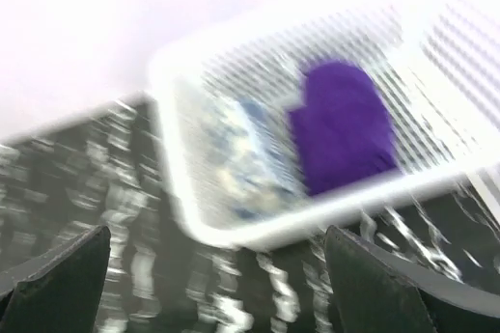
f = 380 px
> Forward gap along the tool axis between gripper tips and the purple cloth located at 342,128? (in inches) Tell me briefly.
Estimated 7.4 inches.
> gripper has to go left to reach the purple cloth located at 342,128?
Nope
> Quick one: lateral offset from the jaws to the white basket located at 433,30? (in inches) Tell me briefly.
Probably 9.9 inches right.
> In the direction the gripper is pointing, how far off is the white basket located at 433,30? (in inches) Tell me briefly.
Roughly 13.2 inches ahead of the tips.
